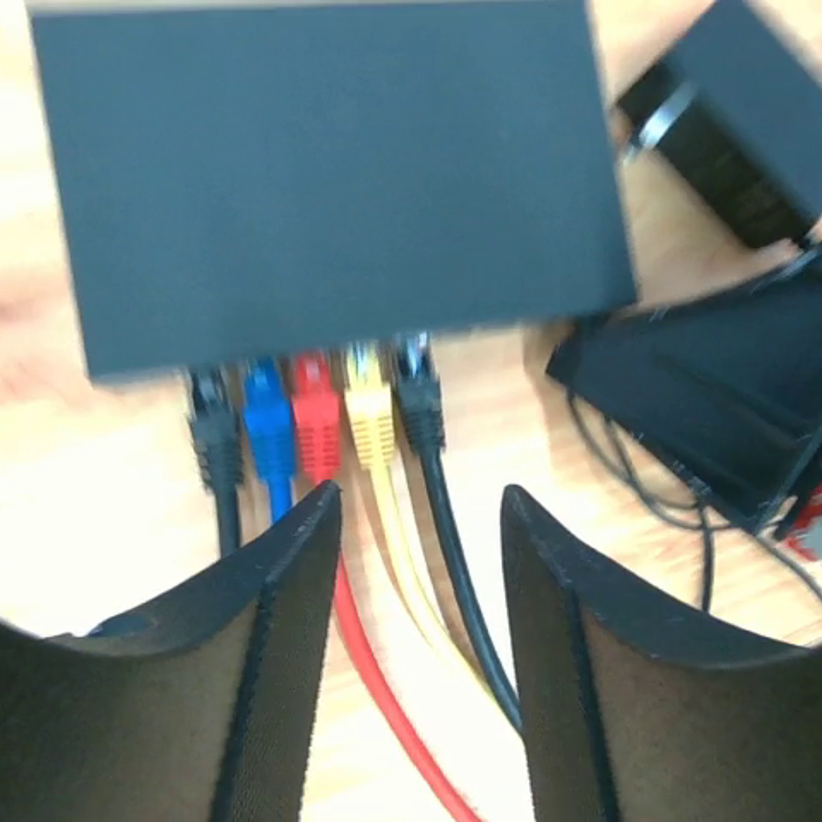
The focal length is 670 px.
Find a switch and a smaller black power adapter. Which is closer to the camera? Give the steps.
Switch: at (327, 172), depth: about 18.4 cm
Smaller black power adapter: at (747, 112), depth: about 20.5 cm
Comparison: 18.4 < 20.5
Answer: switch
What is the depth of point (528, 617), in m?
0.113
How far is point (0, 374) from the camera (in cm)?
18.8
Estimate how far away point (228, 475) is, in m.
0.184
